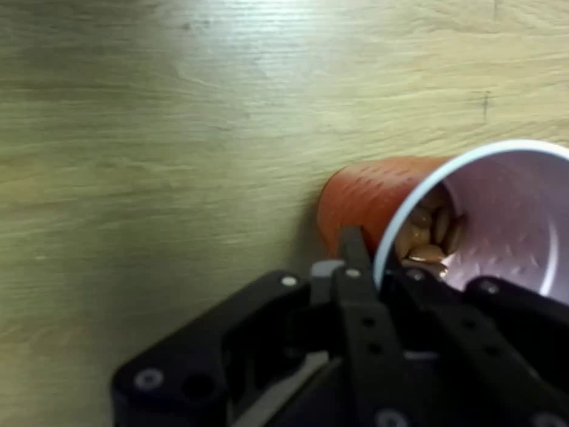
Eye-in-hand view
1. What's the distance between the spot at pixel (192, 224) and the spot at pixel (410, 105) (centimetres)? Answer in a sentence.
The real-world distance between the spot at pixel (192, 224) and the spot at pixel (410, 105) is approximately 16.5 cm.
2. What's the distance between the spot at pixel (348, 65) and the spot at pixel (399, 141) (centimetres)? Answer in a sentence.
The real-world distance between the spot at pixel (348, 65) and the spot at pixel (399, 141) is approximately 6.1 cm.
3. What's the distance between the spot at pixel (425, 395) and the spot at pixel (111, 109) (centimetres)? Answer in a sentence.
The real-world distance between the spot at pixel (425, 395) and the spot at pixel (111, 109) is approximately 24.1 cm.
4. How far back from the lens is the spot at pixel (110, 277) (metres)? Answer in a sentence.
The depth of the spot at pixel (110, 277) is 0.284 m.
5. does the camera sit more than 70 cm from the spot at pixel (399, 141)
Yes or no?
No
